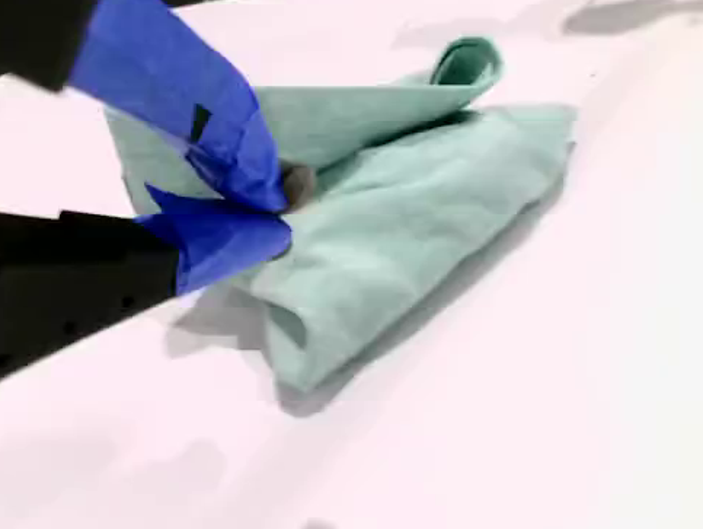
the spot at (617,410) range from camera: 151 millimetres
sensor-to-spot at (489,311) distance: 193 millimetres
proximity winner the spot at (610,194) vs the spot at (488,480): The spot at (488,480)
